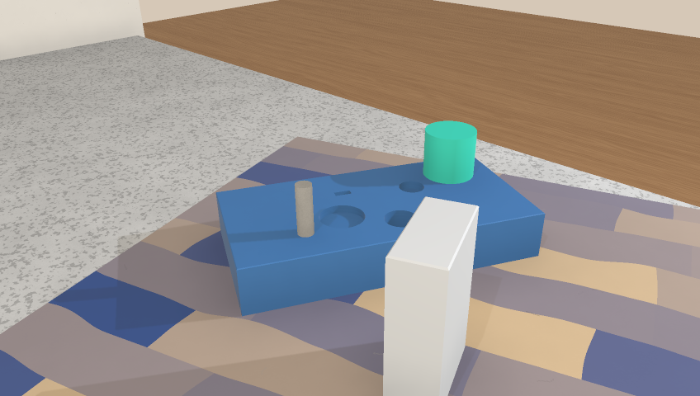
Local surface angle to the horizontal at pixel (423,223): 0°
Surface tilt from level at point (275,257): 1°
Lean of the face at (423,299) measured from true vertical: 0°
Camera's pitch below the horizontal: 28°
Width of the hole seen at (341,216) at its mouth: 1 inch
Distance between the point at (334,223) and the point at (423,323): 6 inches
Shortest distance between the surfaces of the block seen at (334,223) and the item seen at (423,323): 2 inches
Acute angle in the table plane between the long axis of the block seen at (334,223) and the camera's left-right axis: 18°
